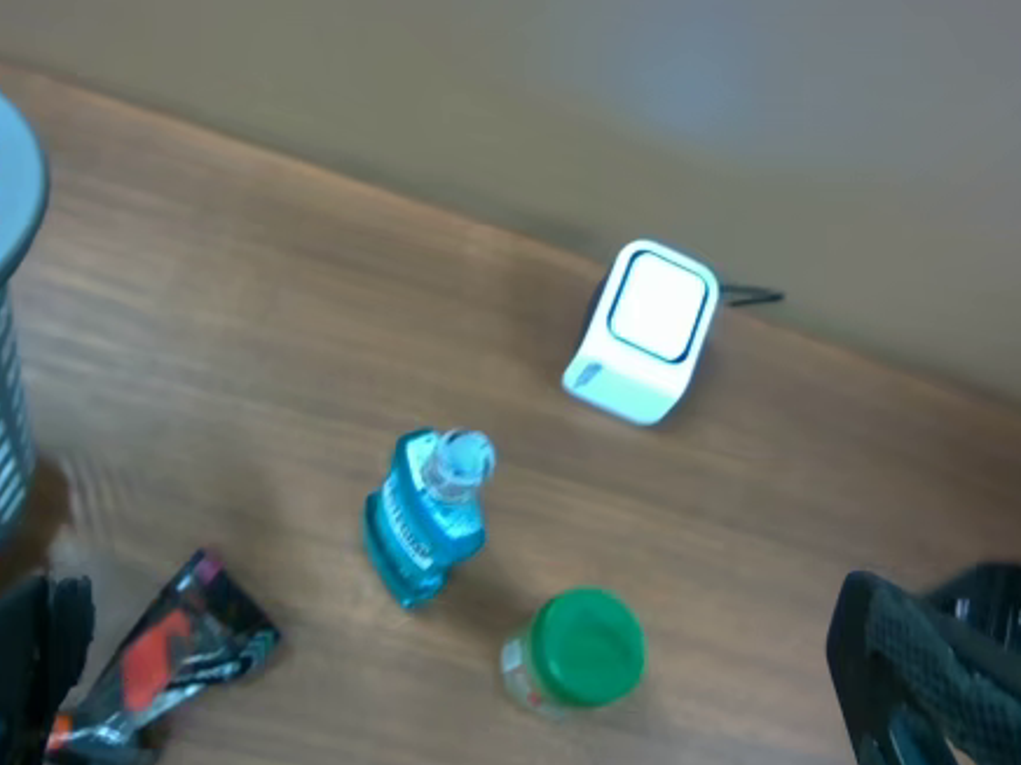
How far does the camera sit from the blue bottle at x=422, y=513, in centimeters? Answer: Depth: 41.6 centimeters.
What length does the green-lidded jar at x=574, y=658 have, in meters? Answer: It's about 0.094 meters long.
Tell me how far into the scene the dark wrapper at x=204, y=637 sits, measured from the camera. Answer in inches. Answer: 17.9 inches, roughly.
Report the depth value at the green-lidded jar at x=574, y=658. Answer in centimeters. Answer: The camera is 43.7 centimeters from the green-lidded jar at x=574, y=658.
